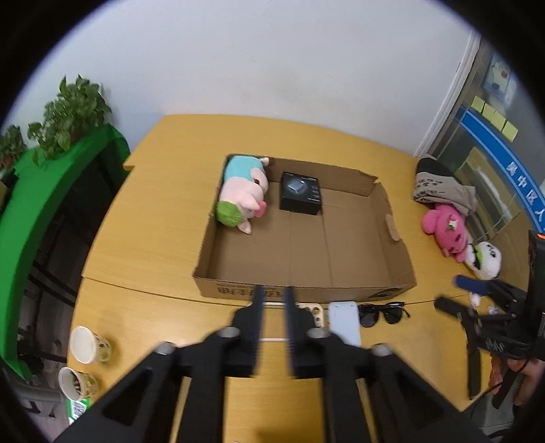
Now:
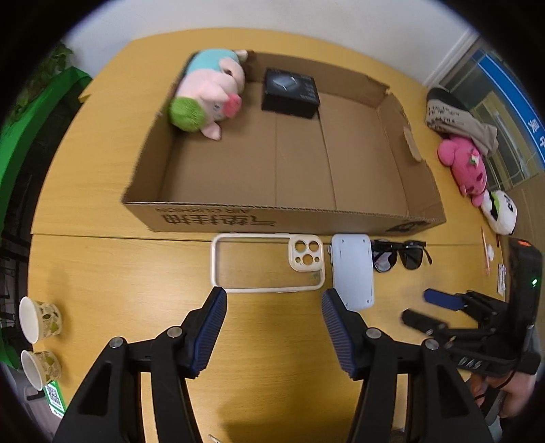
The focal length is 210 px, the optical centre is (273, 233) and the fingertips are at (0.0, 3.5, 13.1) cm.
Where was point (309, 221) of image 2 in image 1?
[313, 294]
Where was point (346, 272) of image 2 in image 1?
[339, 328]
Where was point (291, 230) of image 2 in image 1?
[301, 300]
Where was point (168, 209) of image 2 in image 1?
[224, 285]
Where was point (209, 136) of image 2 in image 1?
[243, 231]
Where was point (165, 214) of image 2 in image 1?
[221, 287]
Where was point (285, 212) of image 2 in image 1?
[297, 289]
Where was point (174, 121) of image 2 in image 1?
[219, 219]
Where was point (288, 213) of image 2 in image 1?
[299, 290]
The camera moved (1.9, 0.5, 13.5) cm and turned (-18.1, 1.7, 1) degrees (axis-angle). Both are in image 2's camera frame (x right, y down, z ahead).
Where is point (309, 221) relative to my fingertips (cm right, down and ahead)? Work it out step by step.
In image 1: (313, 294)
Lens distortion: small
With the camera's turn undone = (313, 294) rotated by (18.1, -1.7, -1) degrees = (306, 225)
Shift in y = 225 - 221 = 4 px, too small to triangulate
Estimated depth ~ 23.0 cm
Right of the camera ~ 4.1 cm
Down from the camera ~ -1.4 cm
From the fingertips = (right, down, depth) - fingertips = (4.1, -1.4, 23.0) - (0.0, 3.5, 13.1) = (4.1, -4.9, 9.9) cm
Would closing now pinch that exact spot? no
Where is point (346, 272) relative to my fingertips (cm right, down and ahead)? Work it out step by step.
In image 1: (339, 328)
Lens distortion: too large to triangulate
Estimated depth ~ 26.1 cm
Right of the camera ~ 9.6 cm
Down from the camera ~ 5.1 cm
From the fingertips = (right, down, depth) - fingertips = (9.6, 5.1, 26.1) - (0.0, 3.5, 13.1) = (9.6, 1.6, 13.0) cm
Would closing now pinch that exact spot? no
